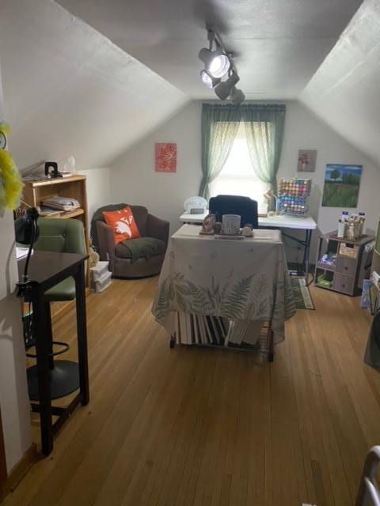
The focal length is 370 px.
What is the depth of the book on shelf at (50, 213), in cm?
342.2
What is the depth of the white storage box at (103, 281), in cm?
414.5
